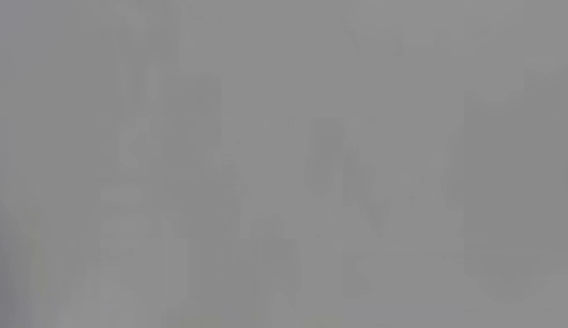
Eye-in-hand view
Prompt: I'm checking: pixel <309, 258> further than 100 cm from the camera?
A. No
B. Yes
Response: A.

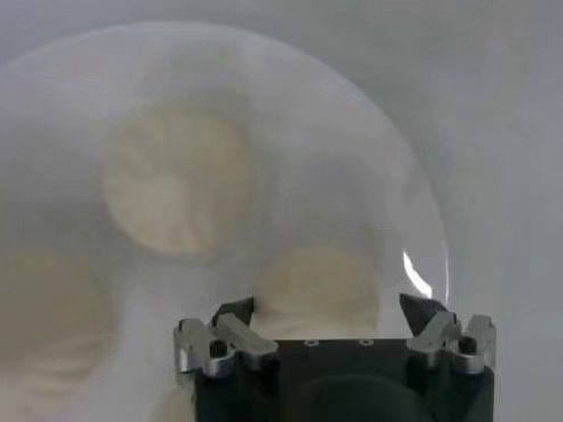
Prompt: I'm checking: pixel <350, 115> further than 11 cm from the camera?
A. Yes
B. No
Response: A.

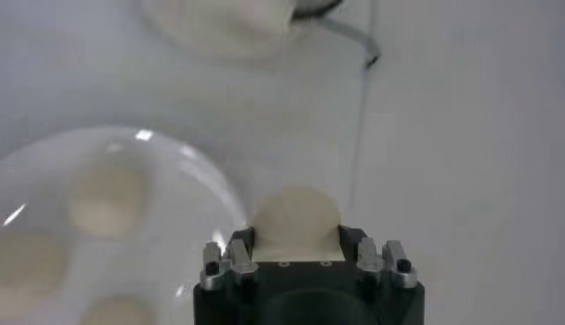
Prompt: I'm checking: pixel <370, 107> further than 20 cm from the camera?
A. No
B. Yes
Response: B.

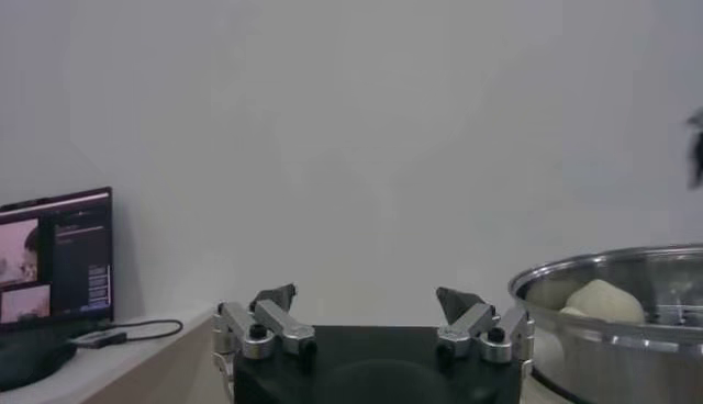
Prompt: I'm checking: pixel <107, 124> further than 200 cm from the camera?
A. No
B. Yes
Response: A.

